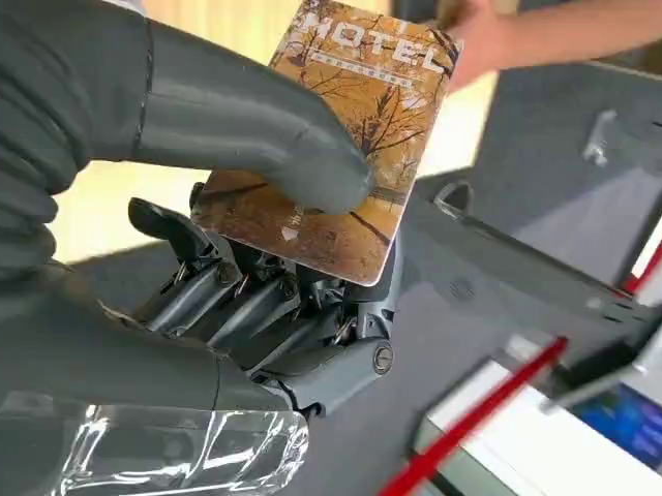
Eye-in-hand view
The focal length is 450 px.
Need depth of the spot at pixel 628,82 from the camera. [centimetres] Depth: 303.5 cm.
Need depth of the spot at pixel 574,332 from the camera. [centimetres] Depth: 116.9 cm.
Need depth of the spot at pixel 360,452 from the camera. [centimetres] Depth: 283.2 cm.
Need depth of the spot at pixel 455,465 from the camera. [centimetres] Depth: 305.7 cm.
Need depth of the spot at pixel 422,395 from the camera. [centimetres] Depth: 312.1 cm.
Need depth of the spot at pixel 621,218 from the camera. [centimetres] Depth: 456.7 cm.
